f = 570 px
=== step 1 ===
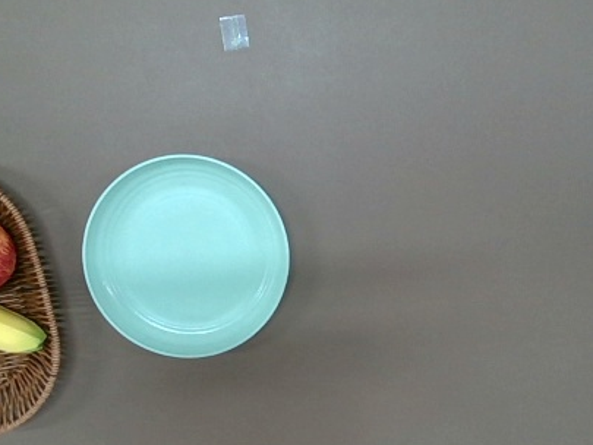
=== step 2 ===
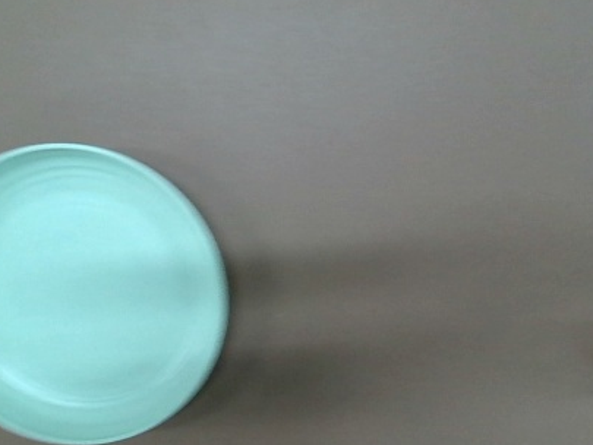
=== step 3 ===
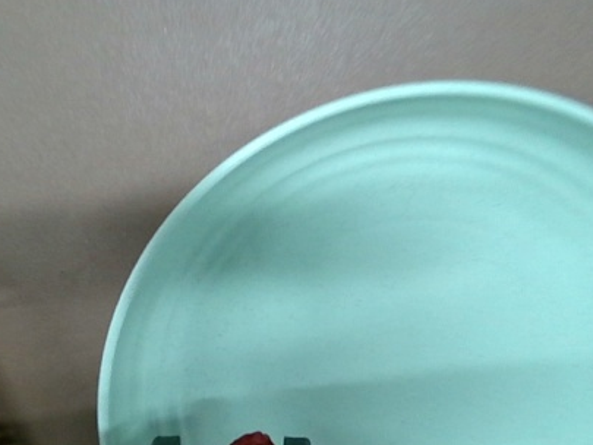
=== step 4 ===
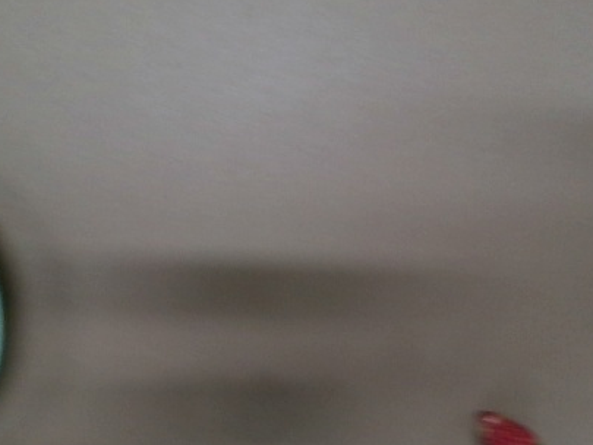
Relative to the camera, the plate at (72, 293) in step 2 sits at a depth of 371mm.
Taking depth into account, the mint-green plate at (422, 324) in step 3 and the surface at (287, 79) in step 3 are 88mm apart.
